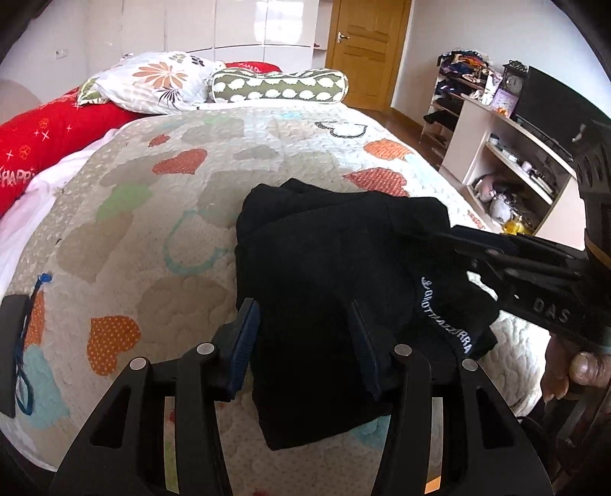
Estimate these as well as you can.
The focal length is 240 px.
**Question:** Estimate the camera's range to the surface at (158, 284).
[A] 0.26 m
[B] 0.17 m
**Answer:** B

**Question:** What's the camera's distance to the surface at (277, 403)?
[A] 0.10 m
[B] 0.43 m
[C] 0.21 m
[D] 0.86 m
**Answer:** A

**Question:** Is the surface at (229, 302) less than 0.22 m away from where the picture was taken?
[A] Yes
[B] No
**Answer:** A

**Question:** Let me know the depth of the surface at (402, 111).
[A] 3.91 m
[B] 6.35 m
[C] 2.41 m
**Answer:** C

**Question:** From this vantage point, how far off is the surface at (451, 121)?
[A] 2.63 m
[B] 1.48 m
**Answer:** B

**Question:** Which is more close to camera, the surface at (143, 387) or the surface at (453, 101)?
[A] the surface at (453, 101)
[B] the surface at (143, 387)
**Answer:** B

